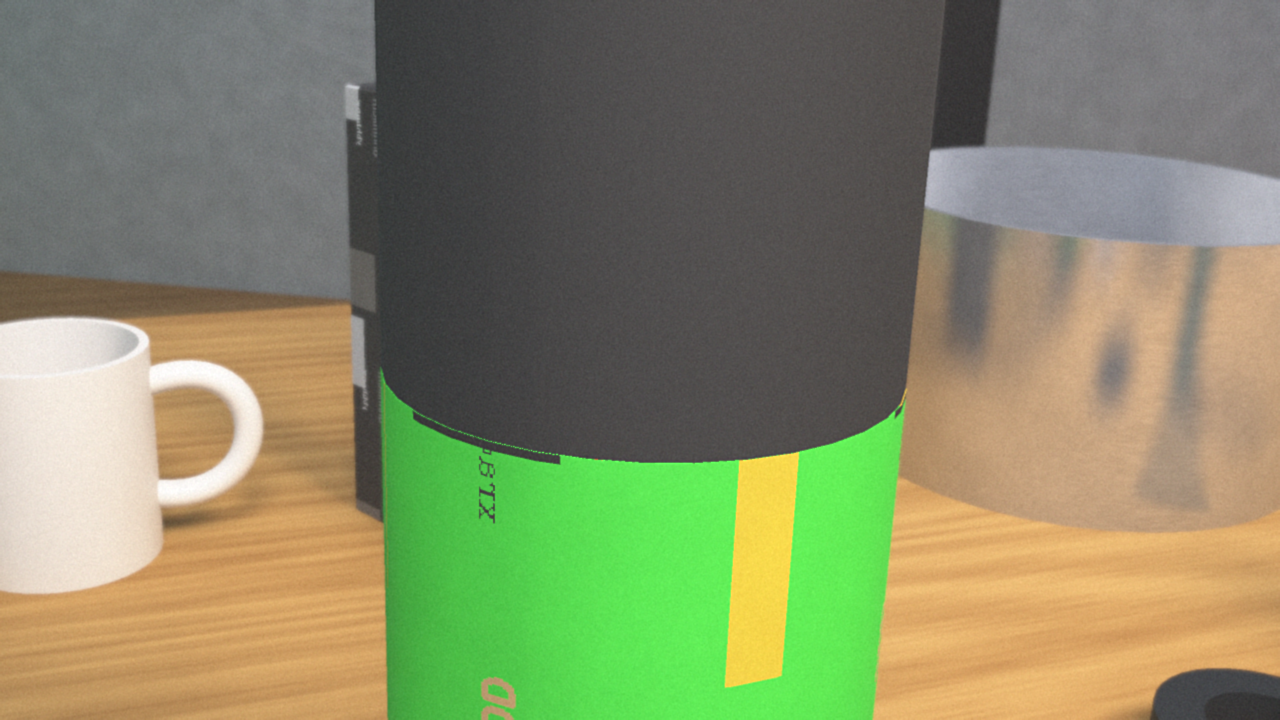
(1) Camera-to-mug located at column 96, row 451 range, in m? No need to be exact. Return JSON.
Solution: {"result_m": 0.48}
(2) Not the pixel distance, the real one: how far is the surface at column 413, row 189 from the pot located at column 1097, row 340, in m? No need to be exact. Return JSON.
Solution: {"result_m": 0.39}
(3) Which is closest to the camera between the pot located at column 1097, row 340 and the surface at column 438, row 591? Return JSON.
Solution: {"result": "surface at column 438, row 591"}
(4) Work out how far the mug located at column 96, row 451 is from the surface at column 699, row 325. [m] No need to be exact. Return JSON.
Solution: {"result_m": 0.34}
(5) How far is the surface at column 739, row 407 to the surface at column 888, row 609, in m? No need to be exact. Return JSON.
Solution: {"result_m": 0.31}
